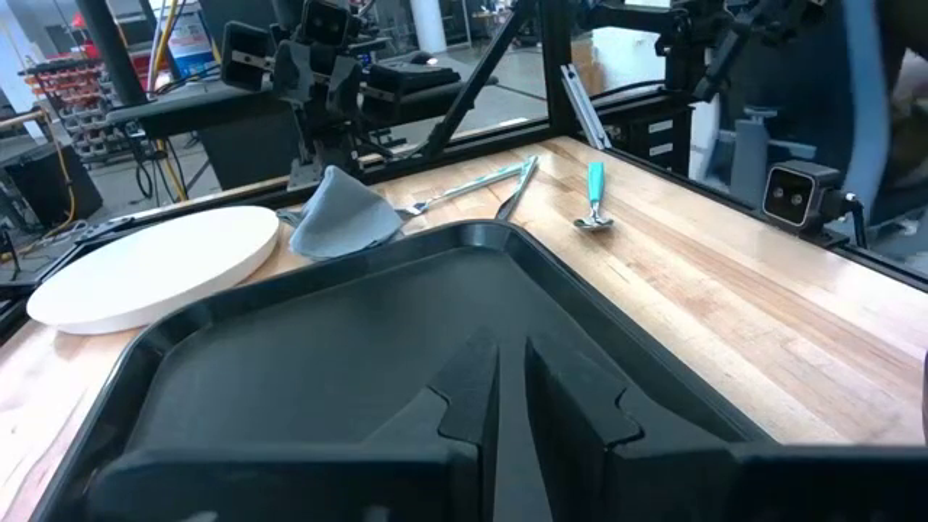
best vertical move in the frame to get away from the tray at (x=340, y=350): up
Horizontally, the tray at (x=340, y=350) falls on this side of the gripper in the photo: left
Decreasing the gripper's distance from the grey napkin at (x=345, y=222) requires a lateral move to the left.
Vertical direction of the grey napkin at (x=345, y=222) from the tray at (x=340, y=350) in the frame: up
